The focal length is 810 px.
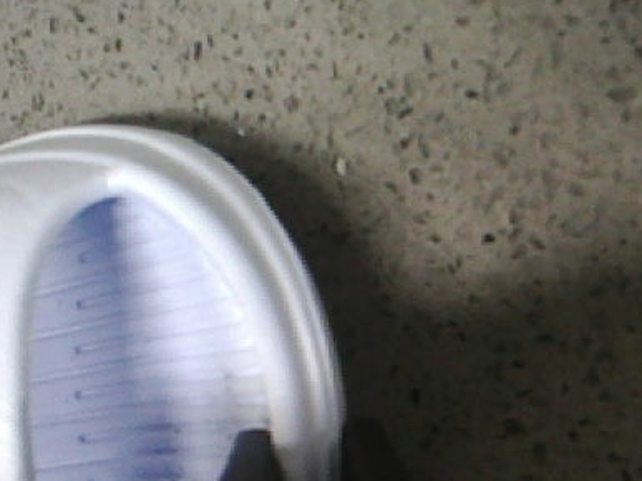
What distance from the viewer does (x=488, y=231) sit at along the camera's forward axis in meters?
0.134

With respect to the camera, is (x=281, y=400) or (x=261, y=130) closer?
(x=281, y=400)

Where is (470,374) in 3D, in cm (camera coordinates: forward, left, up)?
(13.4, -2.5, -2.2)

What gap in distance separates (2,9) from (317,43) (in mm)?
81

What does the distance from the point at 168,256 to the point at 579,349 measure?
0.070 meters

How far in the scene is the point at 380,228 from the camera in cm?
14.2

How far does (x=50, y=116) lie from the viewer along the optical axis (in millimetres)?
177

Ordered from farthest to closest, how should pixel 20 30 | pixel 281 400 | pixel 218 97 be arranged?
pixel 20 30
pixel 218 97
pixel 281 400

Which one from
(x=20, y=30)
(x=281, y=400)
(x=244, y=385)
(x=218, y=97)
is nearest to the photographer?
(x=281, y=400)

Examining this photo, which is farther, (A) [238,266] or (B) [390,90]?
(B) [390,90]

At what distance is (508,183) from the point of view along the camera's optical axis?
0.133 m

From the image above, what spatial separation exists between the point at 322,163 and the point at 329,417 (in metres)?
0.052

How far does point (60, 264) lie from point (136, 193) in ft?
0.085

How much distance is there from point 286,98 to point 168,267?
0.039m

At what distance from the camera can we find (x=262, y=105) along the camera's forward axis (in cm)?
15.4

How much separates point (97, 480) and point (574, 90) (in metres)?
0.108

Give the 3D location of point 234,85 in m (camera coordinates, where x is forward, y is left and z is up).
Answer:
(0.157, 0.017, 0.030)

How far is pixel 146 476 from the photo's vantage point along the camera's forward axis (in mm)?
145

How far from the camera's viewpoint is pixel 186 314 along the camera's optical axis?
0.141 m

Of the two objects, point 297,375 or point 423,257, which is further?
point 423,257

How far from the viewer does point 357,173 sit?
0.145m

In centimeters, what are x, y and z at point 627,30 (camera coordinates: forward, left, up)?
(12.6, -4.7, 3.2)

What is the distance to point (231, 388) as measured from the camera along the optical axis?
0.449ft
